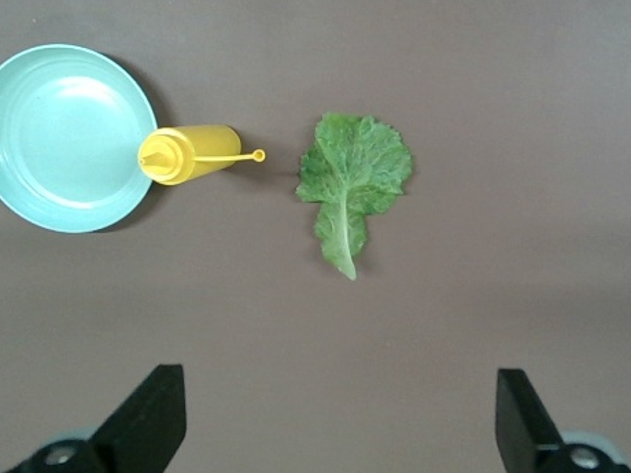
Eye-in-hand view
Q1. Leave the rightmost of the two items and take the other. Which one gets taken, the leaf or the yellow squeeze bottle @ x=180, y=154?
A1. The yellow squeeze bottle.

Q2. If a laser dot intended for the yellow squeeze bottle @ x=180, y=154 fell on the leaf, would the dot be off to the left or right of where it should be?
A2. Right.

